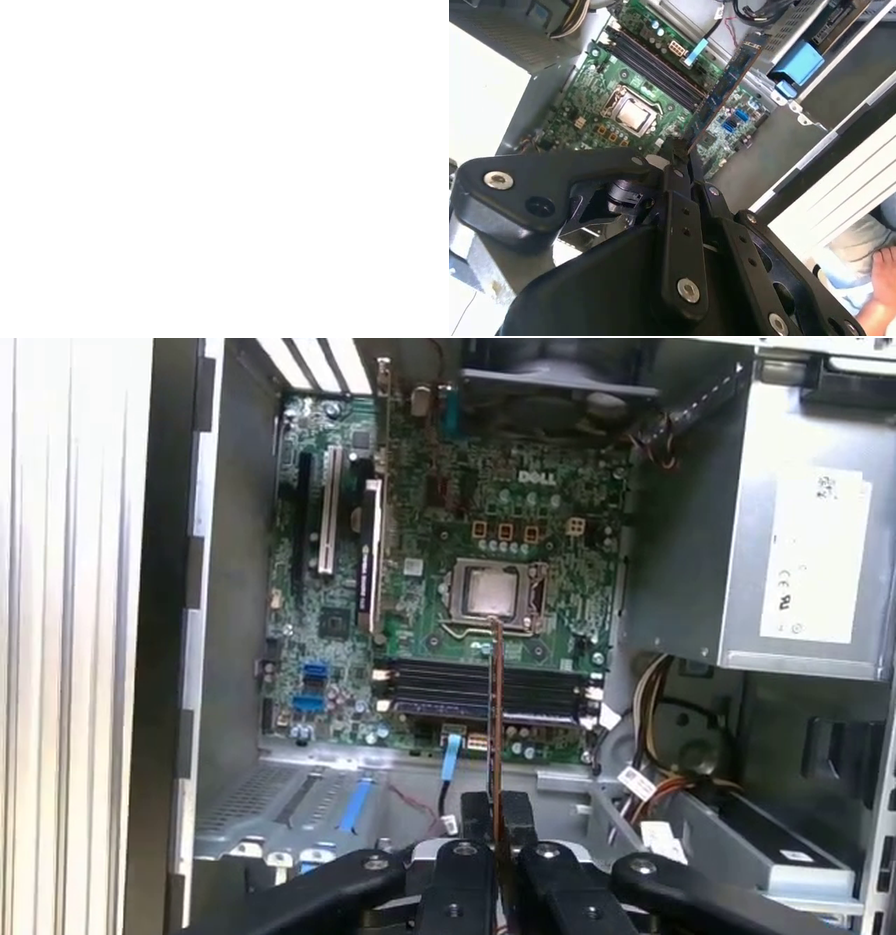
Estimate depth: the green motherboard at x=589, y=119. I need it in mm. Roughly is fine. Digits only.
391
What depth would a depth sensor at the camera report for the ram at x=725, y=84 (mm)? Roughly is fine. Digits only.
147
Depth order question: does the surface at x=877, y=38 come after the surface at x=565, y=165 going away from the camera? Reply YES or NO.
YES
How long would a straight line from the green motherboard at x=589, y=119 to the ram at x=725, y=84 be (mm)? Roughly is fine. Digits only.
284
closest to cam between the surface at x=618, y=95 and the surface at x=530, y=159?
surface at x=530, y=159
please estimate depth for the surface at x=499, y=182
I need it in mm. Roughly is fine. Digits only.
68
